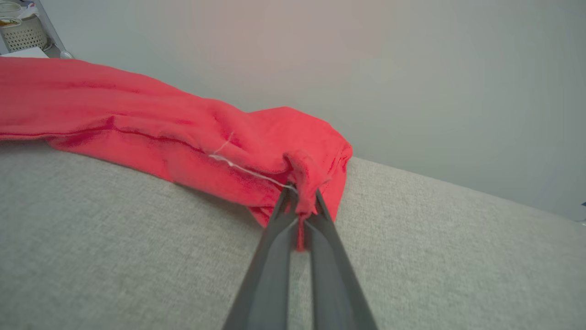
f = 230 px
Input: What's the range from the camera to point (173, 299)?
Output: Approximately 104 millimetres.
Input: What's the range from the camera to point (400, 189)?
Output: Approximately 181 millimetres.
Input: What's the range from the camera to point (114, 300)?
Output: Approximately 100 millimetres.
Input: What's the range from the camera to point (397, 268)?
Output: Approximately 133 millimetres.
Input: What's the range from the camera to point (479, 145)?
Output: Approximately 312 millimetres.
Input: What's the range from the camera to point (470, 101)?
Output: Approximately 278 millimetres.
